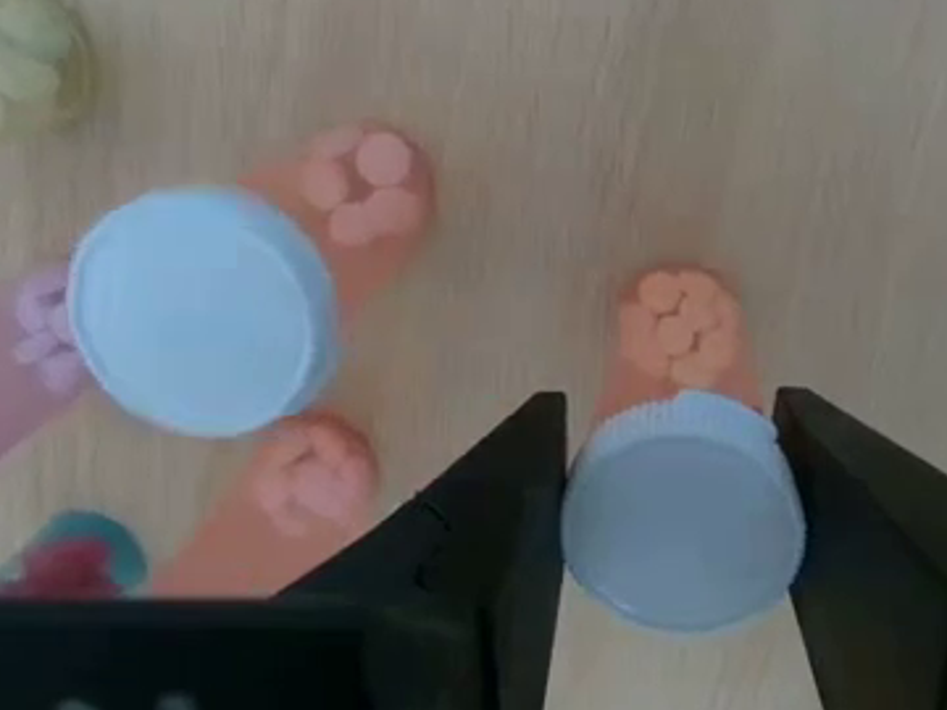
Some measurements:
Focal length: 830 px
<question>Give me the width of the white cap seen at (201, 282), please.
A. 1.1 inches B. 0.5 inches</question>
<answer>A. 1.1 inches</answer>
<question>How much distance separates the camera from the white cap seen at (201, 282)?
A. 1.7 inches B. 3.3 inches</question>
<answer>B. 3.3 inches</answer>
